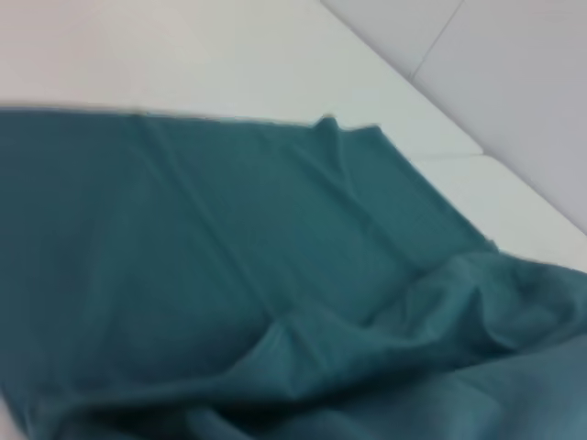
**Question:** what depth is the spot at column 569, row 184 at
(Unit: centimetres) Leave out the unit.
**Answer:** 82.6

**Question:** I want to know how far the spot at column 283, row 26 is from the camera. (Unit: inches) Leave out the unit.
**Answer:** 33.5

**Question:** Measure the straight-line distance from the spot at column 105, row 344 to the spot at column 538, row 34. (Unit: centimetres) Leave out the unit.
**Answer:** 78.5

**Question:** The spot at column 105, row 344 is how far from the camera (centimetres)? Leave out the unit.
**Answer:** 29.0

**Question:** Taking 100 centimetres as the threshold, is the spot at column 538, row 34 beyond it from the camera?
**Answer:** No

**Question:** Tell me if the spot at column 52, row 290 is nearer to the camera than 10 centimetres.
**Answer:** No

